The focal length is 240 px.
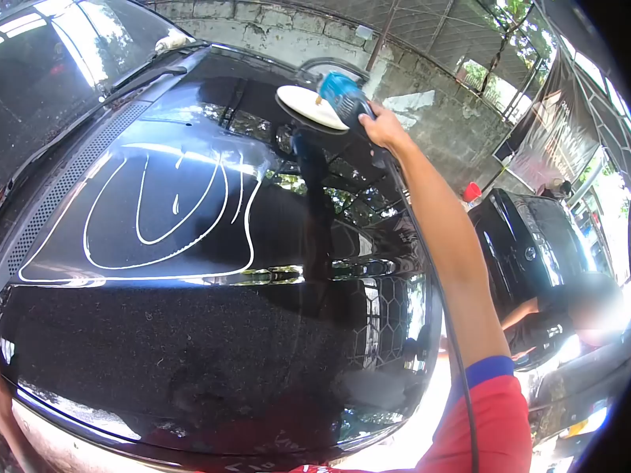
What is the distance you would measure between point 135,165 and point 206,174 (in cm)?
12.4

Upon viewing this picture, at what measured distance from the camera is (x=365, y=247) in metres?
1.57

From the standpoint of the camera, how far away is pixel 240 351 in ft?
0.80

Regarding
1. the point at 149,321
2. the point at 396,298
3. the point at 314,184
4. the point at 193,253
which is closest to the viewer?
the point at 149,321

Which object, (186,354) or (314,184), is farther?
(314,184)

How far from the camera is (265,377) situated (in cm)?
24.4

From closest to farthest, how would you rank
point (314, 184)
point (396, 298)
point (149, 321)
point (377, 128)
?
point (149, 321) < point (377, 128) < point (314, 184) < point (396, 298)

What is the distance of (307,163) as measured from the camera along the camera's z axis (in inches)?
24.71

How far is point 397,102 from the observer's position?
7.050ft

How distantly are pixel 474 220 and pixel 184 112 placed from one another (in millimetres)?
2008

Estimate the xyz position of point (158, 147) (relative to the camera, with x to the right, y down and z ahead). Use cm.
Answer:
(-26.5, -15.7, 33.2)

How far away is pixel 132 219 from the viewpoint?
0.844 ft

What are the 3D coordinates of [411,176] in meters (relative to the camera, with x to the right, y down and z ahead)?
(0.146, -0.089, 0.335)

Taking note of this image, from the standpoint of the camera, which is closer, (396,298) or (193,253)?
(193,253)

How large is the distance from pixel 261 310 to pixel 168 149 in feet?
1.02

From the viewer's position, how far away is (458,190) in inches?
119.05

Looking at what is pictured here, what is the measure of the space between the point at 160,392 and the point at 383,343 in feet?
2.53

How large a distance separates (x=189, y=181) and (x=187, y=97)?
0.29 meters

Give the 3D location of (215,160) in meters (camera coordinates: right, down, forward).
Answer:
(-0.166, -0.131, 0.373)

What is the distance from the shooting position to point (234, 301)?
0.27 m

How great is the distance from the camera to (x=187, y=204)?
310mm

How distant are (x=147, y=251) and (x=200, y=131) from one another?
26.9 cm
